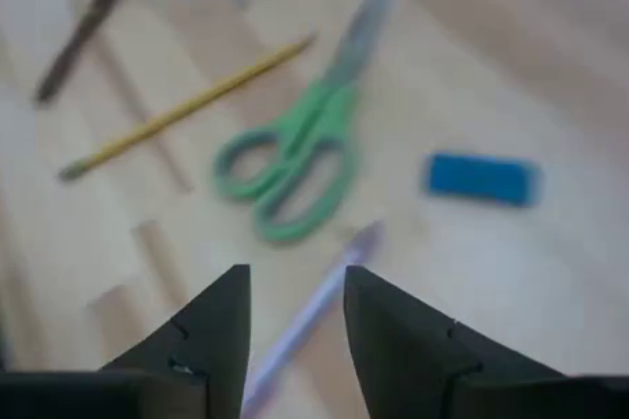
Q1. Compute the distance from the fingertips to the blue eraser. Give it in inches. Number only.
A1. 6

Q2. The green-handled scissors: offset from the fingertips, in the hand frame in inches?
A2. 1 to the right / 0 up / 6 forward

